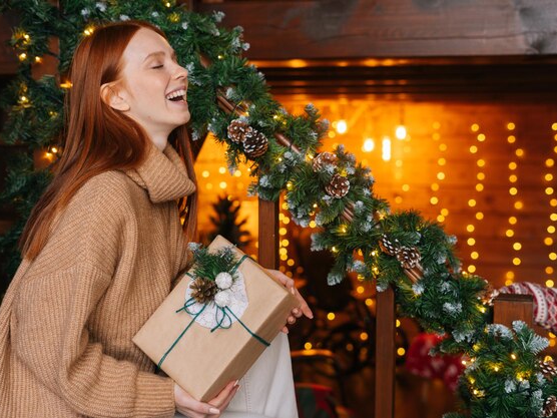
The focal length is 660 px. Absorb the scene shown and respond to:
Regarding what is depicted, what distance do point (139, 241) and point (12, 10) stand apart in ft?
4.82

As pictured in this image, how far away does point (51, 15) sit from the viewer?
2062 mm

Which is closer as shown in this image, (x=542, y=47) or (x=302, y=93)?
(x=542, y=47)

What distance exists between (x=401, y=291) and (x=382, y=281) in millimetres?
58

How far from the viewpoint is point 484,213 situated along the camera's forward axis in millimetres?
4723

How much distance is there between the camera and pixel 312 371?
395cm

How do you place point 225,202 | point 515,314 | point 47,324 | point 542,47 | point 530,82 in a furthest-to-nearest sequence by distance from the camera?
1. point 225,202
2. point 530,82
3. point 542,47
4. point 515,314
5. point 47,324

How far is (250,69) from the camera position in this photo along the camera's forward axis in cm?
178

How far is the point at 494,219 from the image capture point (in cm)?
472

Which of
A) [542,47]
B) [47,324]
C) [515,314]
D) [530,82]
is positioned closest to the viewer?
[47,324]

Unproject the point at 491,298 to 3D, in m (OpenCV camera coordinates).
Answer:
(0.51, 0.21, 1.59)

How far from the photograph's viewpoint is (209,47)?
73.3 inches

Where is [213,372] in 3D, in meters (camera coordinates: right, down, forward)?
(-0.12, 0.31, 1.24)

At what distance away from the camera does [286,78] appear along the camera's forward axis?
344 cm

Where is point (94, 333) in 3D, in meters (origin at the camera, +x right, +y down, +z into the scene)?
(-0.36, 0.25, 1.30)

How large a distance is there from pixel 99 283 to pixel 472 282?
35.0 inches

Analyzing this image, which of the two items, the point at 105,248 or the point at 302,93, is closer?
the point at 105,248

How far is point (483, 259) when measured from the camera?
4747 millimetres

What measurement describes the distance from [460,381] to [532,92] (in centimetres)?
257

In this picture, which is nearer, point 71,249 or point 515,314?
point 71,249

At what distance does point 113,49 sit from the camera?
1480mm

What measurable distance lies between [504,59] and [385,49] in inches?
16.9

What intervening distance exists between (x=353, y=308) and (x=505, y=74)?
2017 mm
